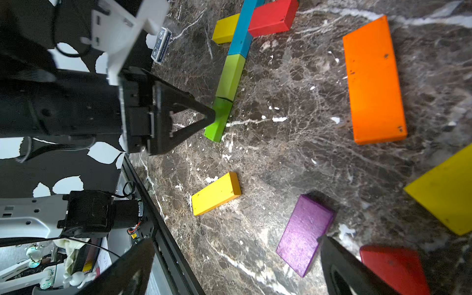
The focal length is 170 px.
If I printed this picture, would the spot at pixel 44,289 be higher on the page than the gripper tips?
No.
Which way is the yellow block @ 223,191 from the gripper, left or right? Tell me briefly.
Measured against the claw, the yellow block @ 223,191 lies left.
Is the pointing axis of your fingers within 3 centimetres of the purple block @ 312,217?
no
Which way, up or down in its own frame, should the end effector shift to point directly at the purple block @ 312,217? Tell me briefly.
It's down.
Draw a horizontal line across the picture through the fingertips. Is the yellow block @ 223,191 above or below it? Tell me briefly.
In the picture, the yellow block @ 223,191 is above the fingertips.
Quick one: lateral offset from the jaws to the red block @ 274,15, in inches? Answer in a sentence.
The off-center distance of the red block @ 274,15 from the gripper centerline is 1.9 inches to the right.
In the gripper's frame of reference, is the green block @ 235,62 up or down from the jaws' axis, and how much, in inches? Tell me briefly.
The gripper should go 3.5 inches up.
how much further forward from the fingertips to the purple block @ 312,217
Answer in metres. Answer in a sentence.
The approach-axis offset between the TCP and the purple block @ 312,217 is 0.040 metres.
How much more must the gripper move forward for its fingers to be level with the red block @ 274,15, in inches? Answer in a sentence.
Only counting the approach direction, the red block @ 274,15 is forward of the fingertip plane by 7.3 inches.
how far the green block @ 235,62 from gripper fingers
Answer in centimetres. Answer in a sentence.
The Euclidean distance from the gripper fingertips to the green block @ 235,62 is 22.4 centimetres.
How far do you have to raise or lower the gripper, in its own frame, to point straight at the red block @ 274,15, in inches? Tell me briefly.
Shift 5.3 inches up.
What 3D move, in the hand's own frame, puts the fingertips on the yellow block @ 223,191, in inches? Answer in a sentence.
Go 0.6 inches to the left, 2.1 inches down and 4.3 inches forward.
